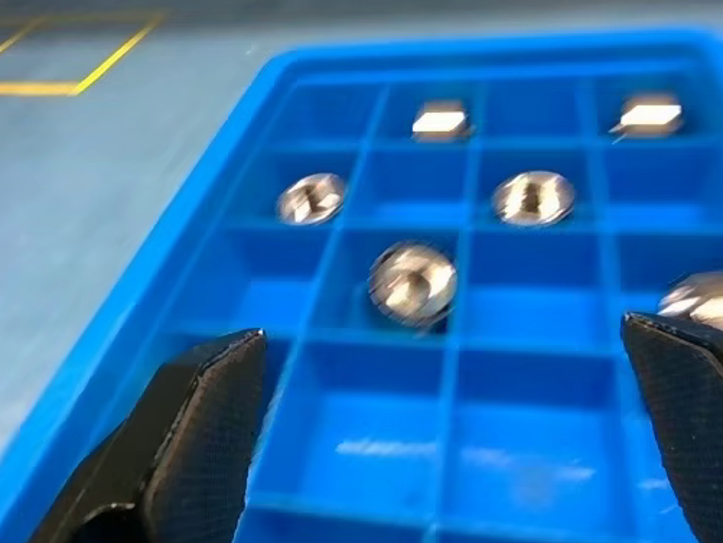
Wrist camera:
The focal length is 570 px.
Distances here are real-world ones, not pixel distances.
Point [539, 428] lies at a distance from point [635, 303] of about 7.4 centimetres.
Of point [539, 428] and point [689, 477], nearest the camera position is point [689, 477].
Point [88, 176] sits 39.9 centimetres from the camera.
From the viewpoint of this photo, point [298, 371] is 20.0 centimetres away.
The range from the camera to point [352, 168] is 29.7 centimetres.
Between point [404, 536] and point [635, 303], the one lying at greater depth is point [635, 303].
